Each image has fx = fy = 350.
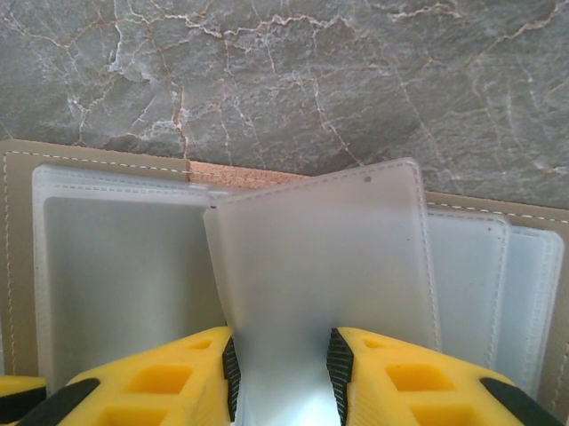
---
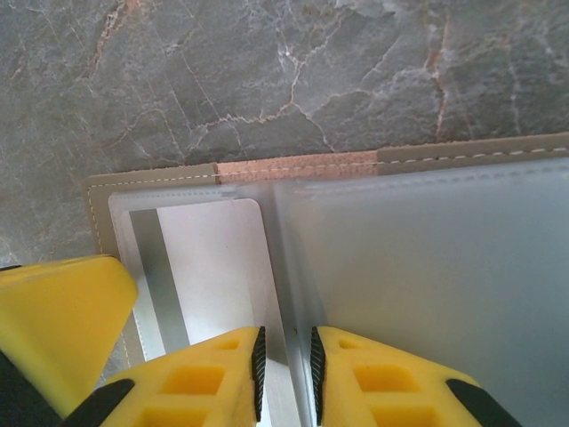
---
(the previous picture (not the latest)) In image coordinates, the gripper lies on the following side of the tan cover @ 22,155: right.
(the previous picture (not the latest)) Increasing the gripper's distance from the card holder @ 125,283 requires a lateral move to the right.
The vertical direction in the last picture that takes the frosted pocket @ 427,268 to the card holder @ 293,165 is up.
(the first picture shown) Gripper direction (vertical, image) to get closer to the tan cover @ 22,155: up.
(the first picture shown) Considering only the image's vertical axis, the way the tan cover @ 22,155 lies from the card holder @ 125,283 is up.
